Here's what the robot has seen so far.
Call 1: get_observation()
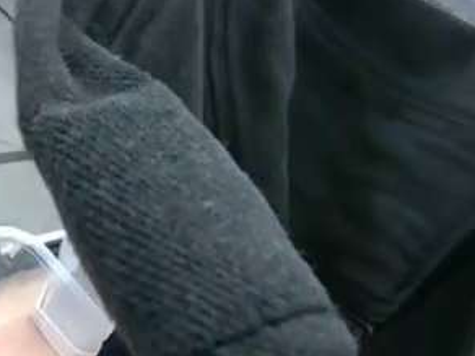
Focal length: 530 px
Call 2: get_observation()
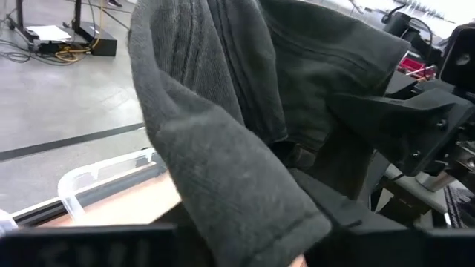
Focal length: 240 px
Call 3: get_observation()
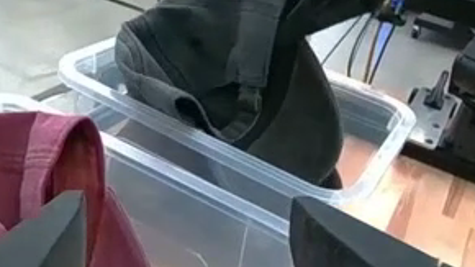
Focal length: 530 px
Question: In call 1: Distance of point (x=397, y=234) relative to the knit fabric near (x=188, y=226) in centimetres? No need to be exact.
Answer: 13 cm or so.

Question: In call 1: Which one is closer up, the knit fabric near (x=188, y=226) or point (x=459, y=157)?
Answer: Going with the knit fabric near (x=188, y=226).

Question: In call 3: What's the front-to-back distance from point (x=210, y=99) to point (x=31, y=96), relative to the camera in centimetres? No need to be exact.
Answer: Approximately 190 cm.

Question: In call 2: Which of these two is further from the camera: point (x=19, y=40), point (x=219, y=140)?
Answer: Point (x=19, y=40) is farther.

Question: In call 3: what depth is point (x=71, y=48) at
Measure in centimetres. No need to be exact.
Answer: It's 283 cm away.

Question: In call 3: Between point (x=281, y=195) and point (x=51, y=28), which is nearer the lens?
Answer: That would be point (x=281, y=195).

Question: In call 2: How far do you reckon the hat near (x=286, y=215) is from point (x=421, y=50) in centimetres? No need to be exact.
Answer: It comes to 87 cm.

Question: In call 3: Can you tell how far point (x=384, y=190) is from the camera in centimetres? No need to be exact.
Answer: 63 cm or so.

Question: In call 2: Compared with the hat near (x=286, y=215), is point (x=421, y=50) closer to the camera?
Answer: nope

